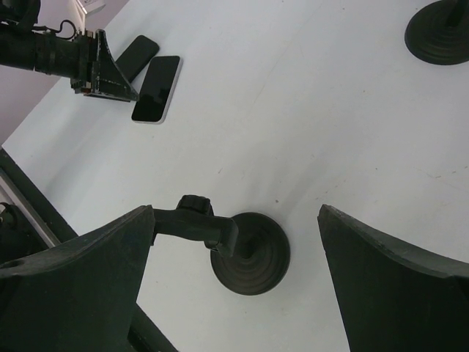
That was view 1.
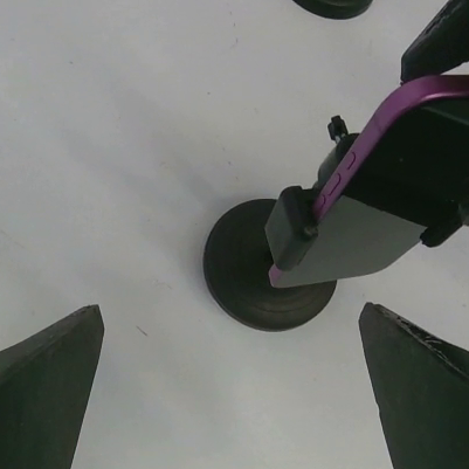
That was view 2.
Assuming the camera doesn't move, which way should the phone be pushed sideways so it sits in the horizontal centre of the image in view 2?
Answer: left
